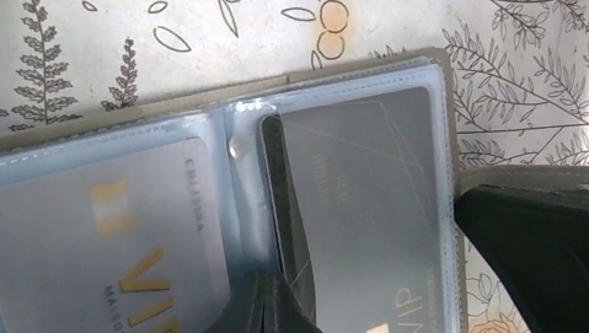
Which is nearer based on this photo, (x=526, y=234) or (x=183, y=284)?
(x=183, y=284)

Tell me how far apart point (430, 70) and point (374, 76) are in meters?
0.02

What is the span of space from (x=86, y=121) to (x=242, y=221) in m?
0.05

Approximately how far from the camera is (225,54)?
5.50 inches

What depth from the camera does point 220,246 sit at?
13.4 centimetres

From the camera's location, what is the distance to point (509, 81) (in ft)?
0.63

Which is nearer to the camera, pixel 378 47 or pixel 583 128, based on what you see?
pixel 378 47

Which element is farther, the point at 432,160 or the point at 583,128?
the point at 583,128

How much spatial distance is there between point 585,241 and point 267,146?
9.1 centimetres

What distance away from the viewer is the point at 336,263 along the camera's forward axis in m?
0.15

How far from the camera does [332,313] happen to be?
0.15 m

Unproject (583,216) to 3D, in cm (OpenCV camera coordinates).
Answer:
(7.8, 1.4, 14.4)

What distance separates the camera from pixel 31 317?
112 mm

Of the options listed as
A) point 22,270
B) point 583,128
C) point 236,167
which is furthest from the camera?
point 583,128

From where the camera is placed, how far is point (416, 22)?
0.17m

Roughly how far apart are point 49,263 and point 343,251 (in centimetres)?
7.8

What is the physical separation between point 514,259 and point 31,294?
13.5 centimetres

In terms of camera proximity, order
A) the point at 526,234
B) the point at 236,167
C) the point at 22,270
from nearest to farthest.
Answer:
the point at 22,270, the point at 236,167, the point at 526,234

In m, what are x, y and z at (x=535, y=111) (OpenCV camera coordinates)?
(0.089, -0.020, 0.201)

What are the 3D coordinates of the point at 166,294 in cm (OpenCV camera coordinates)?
(-3.2, 3.2, 12.7)

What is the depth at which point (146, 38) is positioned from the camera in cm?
12.9

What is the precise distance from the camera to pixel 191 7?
0.13m

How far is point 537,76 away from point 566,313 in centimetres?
8.9
